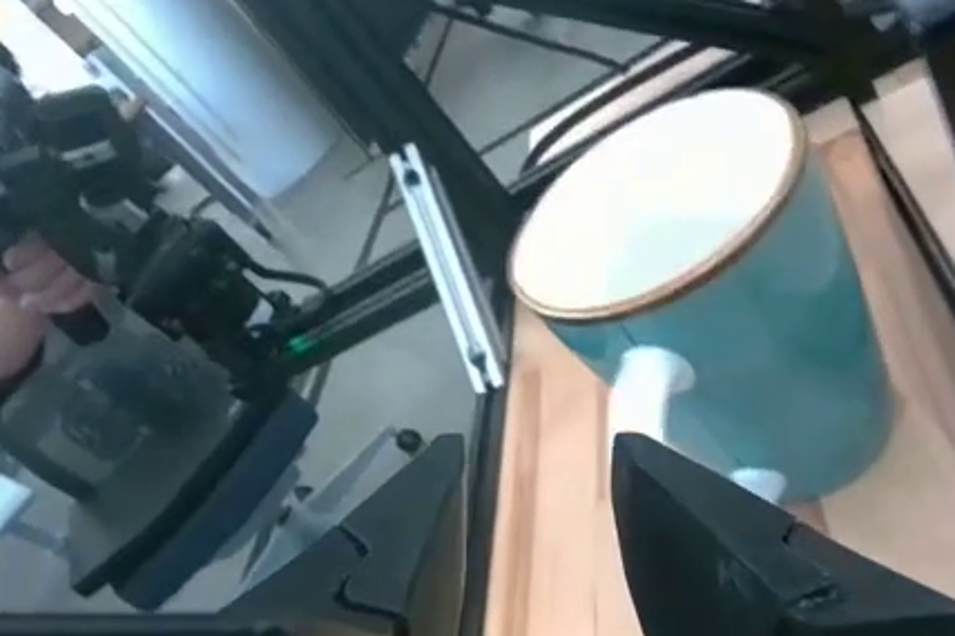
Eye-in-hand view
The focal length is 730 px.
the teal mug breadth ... 3.1 inches.
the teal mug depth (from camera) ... 7.4 inches.
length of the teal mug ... 5.4 inches.
